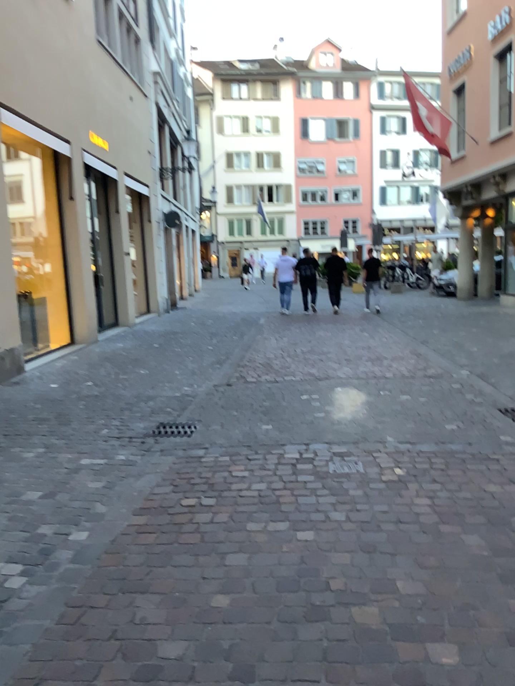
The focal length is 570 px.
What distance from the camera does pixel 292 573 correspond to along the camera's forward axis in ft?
7.97

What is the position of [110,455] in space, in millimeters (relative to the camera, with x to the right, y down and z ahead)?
(-1091, 896, 4234)

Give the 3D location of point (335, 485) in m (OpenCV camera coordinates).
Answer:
(0.47, 0.89, 3.39)

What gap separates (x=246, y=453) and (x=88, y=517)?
1.33 metres

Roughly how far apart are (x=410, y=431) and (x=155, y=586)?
2.60 m

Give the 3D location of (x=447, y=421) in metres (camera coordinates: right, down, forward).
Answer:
(1.57, 0.70, 4.64)

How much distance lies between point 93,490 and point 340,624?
78.3 inches

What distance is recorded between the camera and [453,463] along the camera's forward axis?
3.67m

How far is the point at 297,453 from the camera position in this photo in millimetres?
4062

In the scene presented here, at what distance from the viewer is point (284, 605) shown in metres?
2.20

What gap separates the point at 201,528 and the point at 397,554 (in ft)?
3.25

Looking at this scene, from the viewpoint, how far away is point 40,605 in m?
2.31

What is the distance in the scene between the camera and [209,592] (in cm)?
233

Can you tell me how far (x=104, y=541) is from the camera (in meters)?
2.86

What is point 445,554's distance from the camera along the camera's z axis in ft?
8.27

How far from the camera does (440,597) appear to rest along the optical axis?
2.20 m
